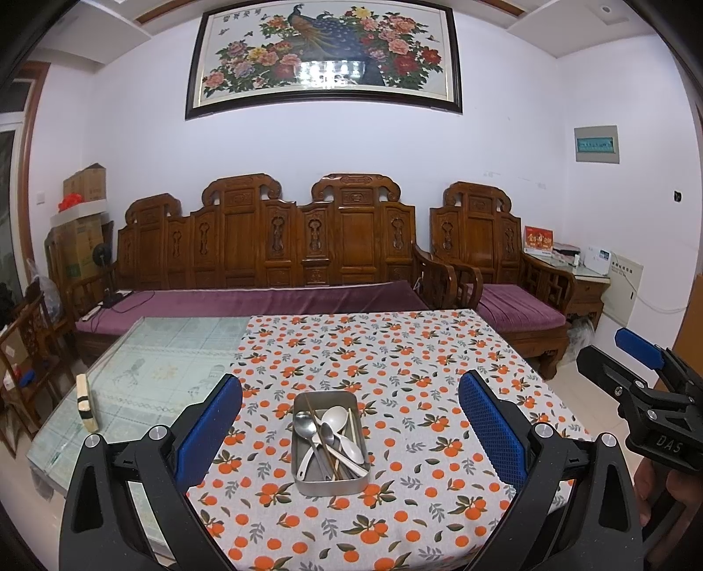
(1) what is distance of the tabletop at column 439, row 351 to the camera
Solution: 73.9cm
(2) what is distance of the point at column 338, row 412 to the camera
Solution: 49.7cm
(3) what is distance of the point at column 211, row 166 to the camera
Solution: 139.5cm
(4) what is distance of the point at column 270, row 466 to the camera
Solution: 39.6cm
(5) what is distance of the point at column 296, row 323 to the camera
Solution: 89.6cm
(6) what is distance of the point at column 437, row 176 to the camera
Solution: 151.4cm
